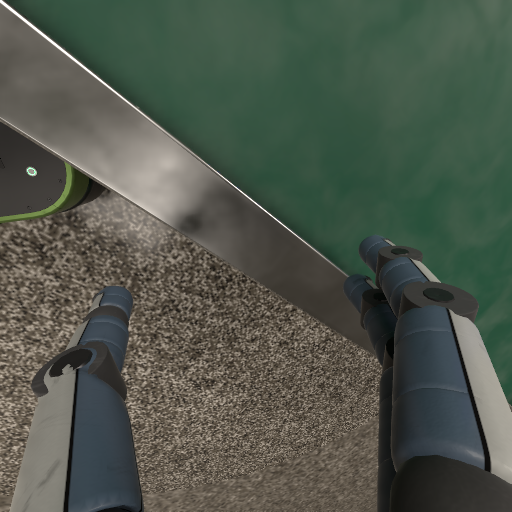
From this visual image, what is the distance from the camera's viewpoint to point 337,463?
5.822 ft

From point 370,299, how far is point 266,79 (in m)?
0.143

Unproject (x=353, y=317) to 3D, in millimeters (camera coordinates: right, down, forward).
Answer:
(91, 58, 217)

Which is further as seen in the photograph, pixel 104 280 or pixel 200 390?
pixel 200 390

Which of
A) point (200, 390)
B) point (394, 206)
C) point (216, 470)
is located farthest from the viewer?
point (216, 470)

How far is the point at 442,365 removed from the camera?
0.046 m

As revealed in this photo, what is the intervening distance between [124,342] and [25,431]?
1.638m

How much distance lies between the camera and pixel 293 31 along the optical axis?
0.138 metres

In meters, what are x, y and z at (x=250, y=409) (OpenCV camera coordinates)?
(-0.032, 0.895, 1.352)

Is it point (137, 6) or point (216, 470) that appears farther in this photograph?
point (216, 470)

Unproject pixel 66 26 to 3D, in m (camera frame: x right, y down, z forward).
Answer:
(-0.097, -0.118, 0.119)

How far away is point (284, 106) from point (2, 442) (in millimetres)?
1811

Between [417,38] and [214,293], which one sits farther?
[214,293]

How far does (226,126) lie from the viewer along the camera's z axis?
0.150 meters

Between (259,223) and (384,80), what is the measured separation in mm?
129

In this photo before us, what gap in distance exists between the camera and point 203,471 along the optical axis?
1.475 meters

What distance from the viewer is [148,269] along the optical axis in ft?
3.041

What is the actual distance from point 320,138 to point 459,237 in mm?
175

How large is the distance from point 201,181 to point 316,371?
145.1cm

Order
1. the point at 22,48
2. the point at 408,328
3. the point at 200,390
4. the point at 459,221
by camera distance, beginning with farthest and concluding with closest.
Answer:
1. the point at 200,390
2. the point at 459,221
3. the point at 22,48
4. the point at 408,328

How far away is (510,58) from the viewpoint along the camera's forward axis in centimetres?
17.1

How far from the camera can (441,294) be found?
6.7 centimetres

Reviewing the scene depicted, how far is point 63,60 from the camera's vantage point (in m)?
0.114
